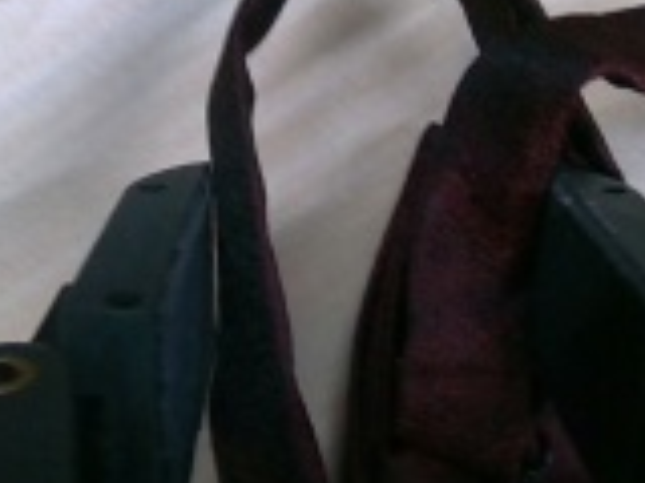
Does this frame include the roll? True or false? False.
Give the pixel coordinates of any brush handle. Can't see any brush handle.
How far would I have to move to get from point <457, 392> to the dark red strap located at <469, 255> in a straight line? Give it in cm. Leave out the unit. 1.6
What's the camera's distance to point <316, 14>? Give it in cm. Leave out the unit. 12.1
